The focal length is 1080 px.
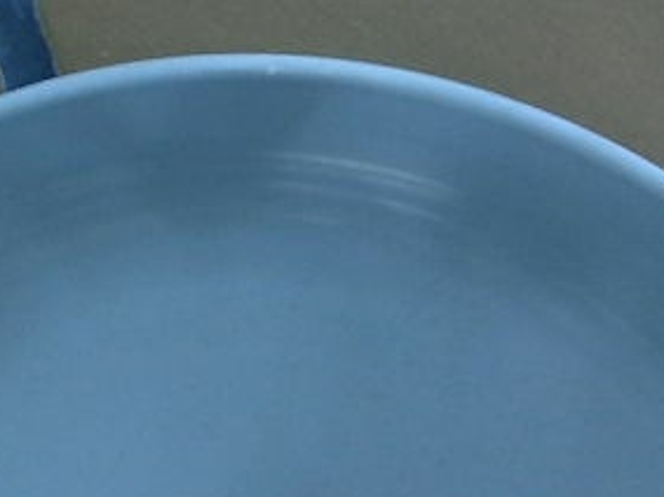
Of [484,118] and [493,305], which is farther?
[493,305]

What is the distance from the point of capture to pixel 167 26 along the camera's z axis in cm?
16.8

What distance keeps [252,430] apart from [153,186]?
39 mm

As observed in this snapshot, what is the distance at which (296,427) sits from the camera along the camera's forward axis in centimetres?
16.5

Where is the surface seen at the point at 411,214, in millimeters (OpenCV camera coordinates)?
(11, -5, 160)

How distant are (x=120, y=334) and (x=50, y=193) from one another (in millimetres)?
24

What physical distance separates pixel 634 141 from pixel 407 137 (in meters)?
0.041

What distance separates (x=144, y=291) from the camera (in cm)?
16.3

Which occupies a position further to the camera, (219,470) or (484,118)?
(219,470)

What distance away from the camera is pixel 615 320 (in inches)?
6.35

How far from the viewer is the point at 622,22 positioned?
17.1cm

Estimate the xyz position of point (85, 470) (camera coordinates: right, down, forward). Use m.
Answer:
(-0.037, 0.033, 0.164)

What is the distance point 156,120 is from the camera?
0.147 metres

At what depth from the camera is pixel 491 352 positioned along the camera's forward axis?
165 millimetres

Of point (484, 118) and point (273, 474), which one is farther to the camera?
point (273, 474)

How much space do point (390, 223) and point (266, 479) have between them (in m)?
0.042

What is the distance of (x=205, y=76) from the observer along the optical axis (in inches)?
5.58

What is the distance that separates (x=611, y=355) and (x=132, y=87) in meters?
0.078

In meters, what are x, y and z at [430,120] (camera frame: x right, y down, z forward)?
(0.013, -0.017, 0.146)

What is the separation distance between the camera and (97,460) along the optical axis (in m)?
0.164

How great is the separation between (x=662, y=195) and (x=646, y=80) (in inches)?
1.29
